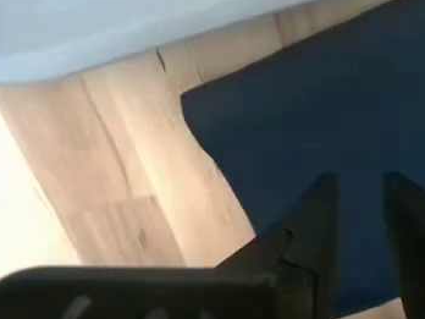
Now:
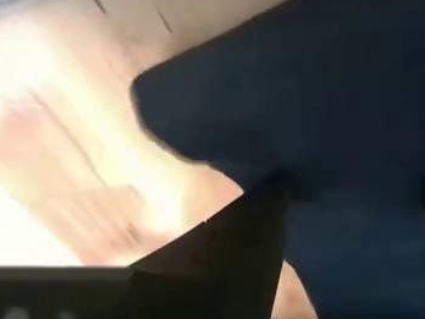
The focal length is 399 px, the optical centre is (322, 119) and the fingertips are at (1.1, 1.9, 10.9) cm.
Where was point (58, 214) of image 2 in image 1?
[88, 229]
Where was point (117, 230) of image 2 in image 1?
[130, 239]
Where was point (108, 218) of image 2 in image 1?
[126, 228]
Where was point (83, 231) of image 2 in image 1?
[102, 244]
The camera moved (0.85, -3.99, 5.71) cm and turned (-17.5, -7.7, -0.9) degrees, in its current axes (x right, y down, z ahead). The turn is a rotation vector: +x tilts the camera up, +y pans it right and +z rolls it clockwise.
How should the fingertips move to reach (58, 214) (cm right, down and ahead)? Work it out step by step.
In image 1: (88, 229)
Lens distortion: small
With the camera's turn undone = (88, 229) rotated by (17.5, 7.7, 0.9) degrees = (161, 98)
Parallax in y = 98 − 214 = -116 px
Pixels from centre = 98 − 119 = -21 px
Depth = (focal length × move down − pixels from centre × move ahead) ÷ parallax = (399 × (-3.99) − (-21) × 5.71) ÷ (-116) = (-1592.01 − (-119.91)) ÷ (-116) = -1472.1 ÷ (-116) = 12.7 cm
Right of the camera = (x − centre x) × depth ÷ focal length = (58 − 322) × 12.7 ÷ 399 = -8.4 cm
Down from the camera = (y − centre y) × depth ÷ focal length = (214 − 119) × 12.7 ÷ 399 = 3.0 cm
From the fingertips = (right, down, depth) − fingertips = (-8.4, 3.0, 12.7) − (1.1, 1.9, 10.9) = (-9.5, 1.1, 1.8) cm
Would the fingertips close on that exact spot? no
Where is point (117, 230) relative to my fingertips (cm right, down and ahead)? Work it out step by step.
In image 1: (130, 239)
Lens distortion: small
With the camera's turn undone = (130, 239) rotated by (17.5, 7.7, 0.9) degrees = (198, 108)
Parallax in y = 108 − 230 = -122 px
Pixels from centre = 108 − 119 = -11 px
Depth = (focal length × move down − pixels from centre × move ahead) ÷ parallax = (399 × (-3.99) − (-11) × 5.71) ÷ (-122) = (-1592.01 − (-62.81)) ÷ (-122) = -1529.2 ÷ (-122) = 12.5 cm
Right of the camera = (x − centre x) × depth ÷ focal length = (117 − 322) × 12.5 ÷ 399 = -6.4 cm
Down from the camera = (y − centre y) × depth ÷ focal length = (230 − 119) × 12.5 ÷ 399 = 3.5 cm
From the fingertips = (right, down, depth) − fingertips = (-6.4, 3.5, 12.5) − (1.1, 1.9, 10.9) = (-7.5, 1.6, 1.6) cm
Would the fingertips close on that exact spot? no
